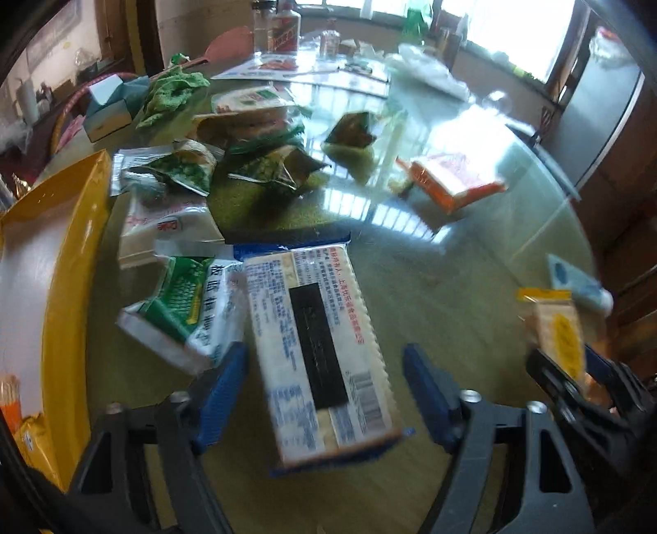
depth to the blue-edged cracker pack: 11 centimeters
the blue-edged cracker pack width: 5 centimeters
